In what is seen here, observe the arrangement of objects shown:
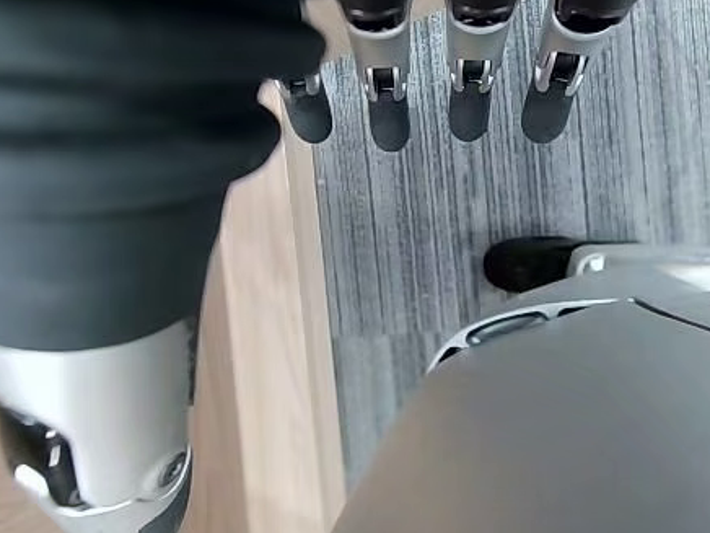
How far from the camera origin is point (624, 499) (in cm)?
8.4

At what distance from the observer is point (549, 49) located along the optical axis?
14.1 cm

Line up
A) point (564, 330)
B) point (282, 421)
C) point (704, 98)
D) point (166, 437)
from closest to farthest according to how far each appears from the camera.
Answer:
1. point (166, 437)
2. point (564, 330)
3. point (704, 98)
4. point (282, 421)

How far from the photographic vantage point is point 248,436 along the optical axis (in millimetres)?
673

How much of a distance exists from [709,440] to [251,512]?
2.236 ft

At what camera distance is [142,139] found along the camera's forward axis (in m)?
0.052

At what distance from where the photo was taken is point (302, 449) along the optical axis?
64.6 centimetres

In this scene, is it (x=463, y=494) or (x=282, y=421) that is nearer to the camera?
(x=463, y=494)

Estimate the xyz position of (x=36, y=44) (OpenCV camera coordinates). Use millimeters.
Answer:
(-27, -19, 44)

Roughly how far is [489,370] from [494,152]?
522 mm

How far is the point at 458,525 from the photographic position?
0.308 feet

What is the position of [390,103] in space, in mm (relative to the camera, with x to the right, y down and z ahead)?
(11, -52, 162)

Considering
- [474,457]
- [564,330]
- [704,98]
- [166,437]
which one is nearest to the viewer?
[166,437]

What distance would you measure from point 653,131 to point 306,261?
42.6 cm

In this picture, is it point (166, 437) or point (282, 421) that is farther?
point (282, 421)

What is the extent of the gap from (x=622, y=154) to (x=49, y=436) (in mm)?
608

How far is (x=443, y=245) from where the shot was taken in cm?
63.5

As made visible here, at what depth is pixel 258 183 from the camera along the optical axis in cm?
65.4

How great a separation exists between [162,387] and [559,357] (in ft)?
0.299

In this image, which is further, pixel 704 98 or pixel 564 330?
pixel 704 98

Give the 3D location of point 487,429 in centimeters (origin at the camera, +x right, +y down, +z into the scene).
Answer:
(2.9, 3.5, 11.0)

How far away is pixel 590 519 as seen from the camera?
0.275ft

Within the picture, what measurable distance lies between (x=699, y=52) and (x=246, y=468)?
71.5 cm
